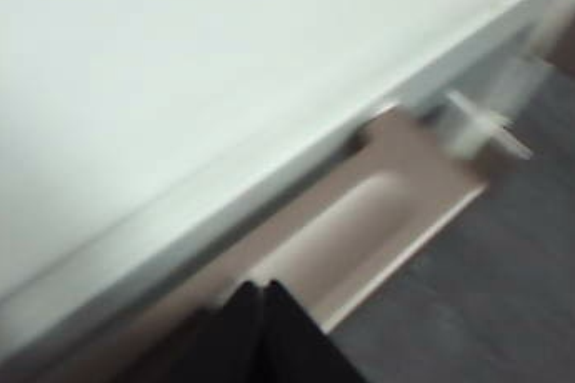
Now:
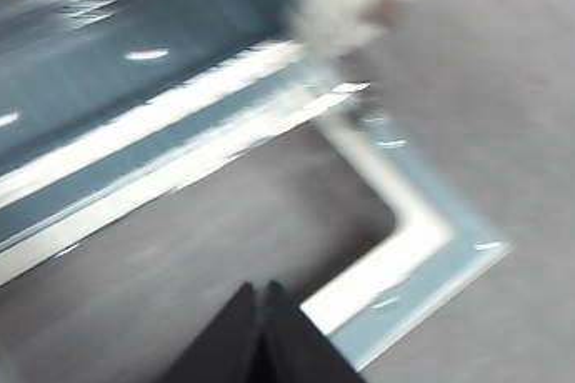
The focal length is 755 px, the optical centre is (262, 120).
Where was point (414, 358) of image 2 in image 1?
out of view
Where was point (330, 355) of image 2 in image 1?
on the gripper
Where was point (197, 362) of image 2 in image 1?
on the gripper
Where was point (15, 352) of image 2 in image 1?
out of view
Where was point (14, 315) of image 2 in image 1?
out of view
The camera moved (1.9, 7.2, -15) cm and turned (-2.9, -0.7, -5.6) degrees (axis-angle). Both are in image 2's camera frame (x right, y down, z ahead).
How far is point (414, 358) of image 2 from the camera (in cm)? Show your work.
Match in image 1: out of view, so can't triangulate
Estimated depth ≈ 42.2 cm
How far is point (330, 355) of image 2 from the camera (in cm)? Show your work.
Match in image 1: it moves with the camera, so can't triangulate
Estimated depth ≈ 9.3 cm
